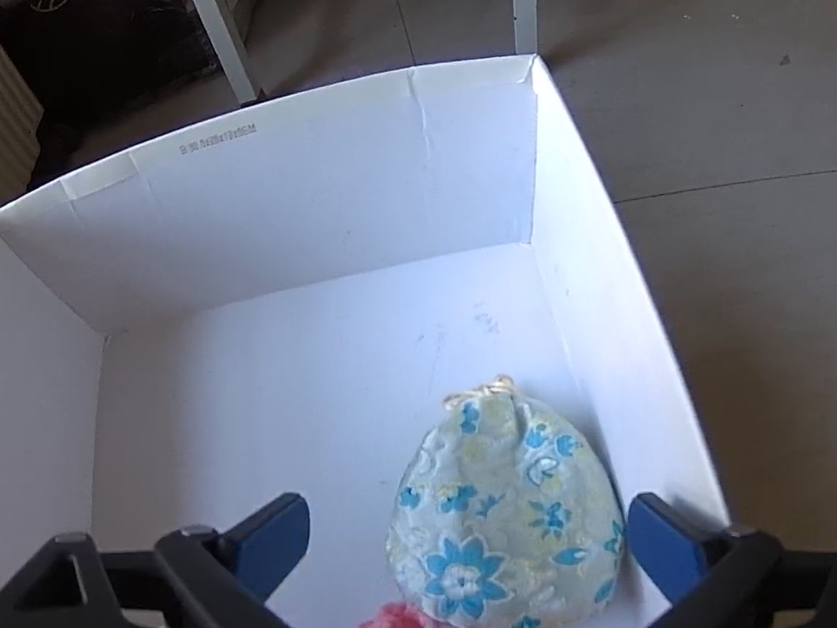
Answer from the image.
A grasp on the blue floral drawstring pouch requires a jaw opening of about 88mm.
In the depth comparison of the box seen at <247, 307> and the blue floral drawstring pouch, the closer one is the blue floral drawstring pouch.
